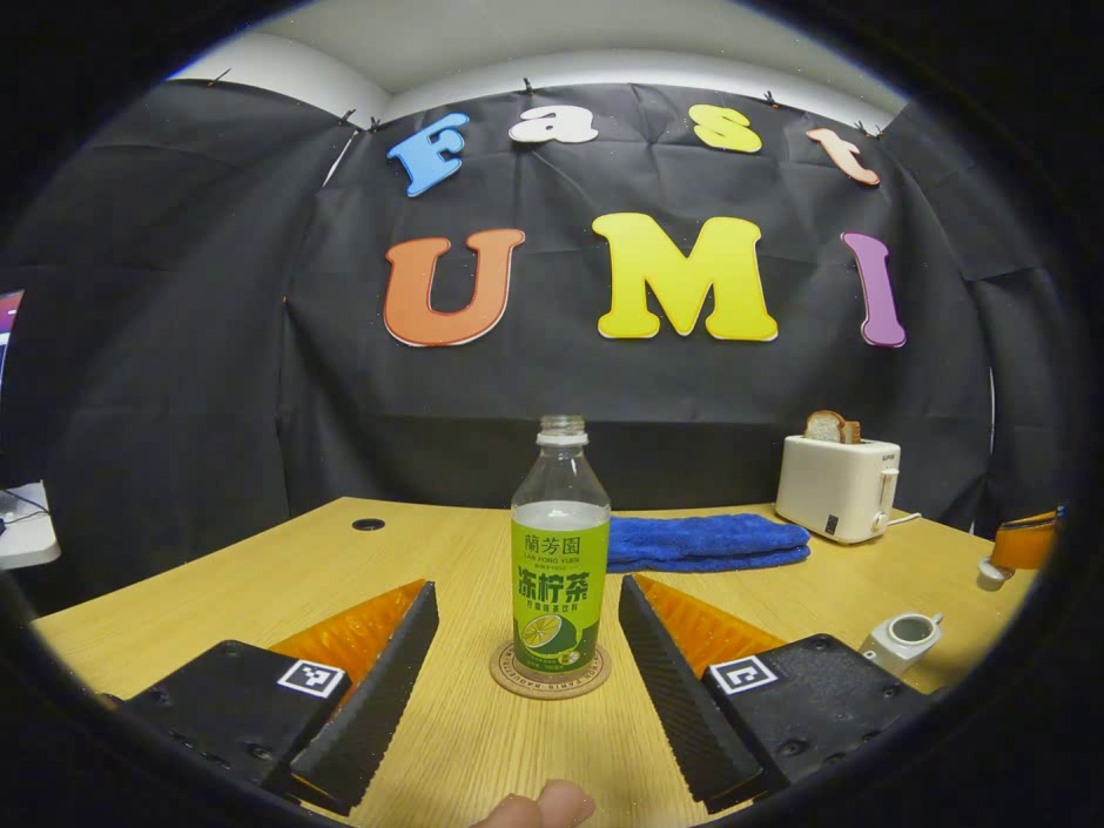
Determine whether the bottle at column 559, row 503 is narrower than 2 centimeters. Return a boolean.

false

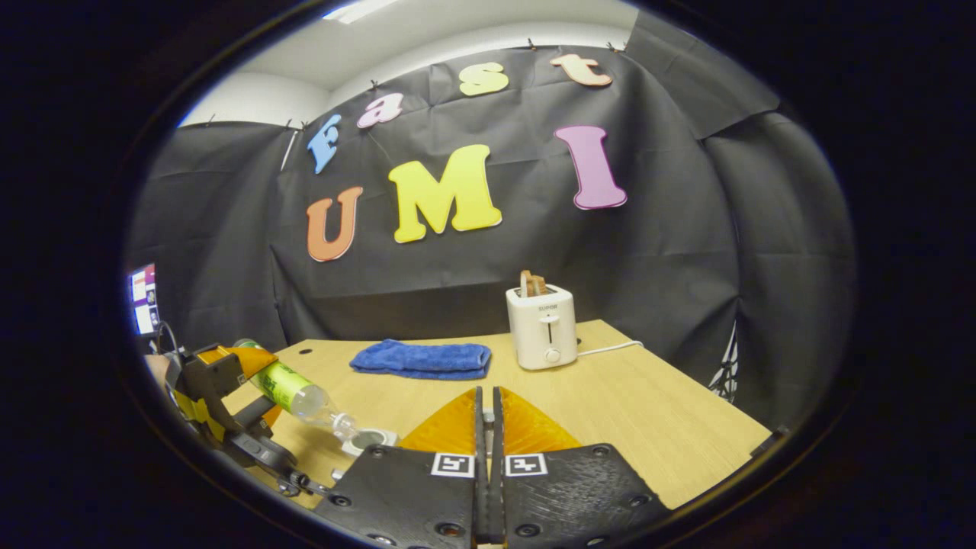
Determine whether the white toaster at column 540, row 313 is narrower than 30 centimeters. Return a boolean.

true

